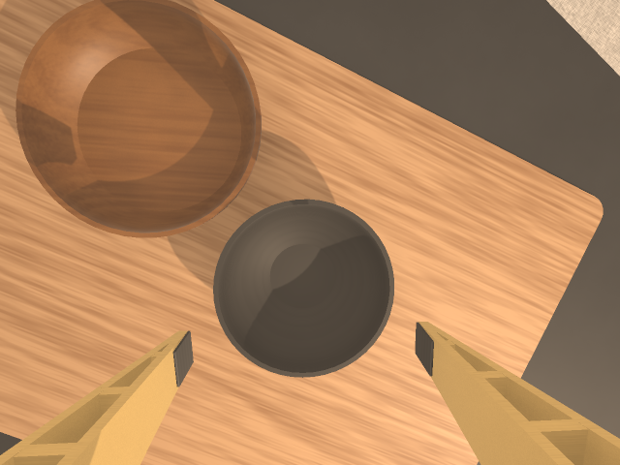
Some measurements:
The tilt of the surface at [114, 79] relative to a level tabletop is 0°.
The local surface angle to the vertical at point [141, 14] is 15°.
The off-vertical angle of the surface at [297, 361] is 18°.
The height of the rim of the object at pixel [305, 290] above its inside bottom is 39 mm.
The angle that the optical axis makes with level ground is 84°.
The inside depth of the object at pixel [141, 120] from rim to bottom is 28 mm.
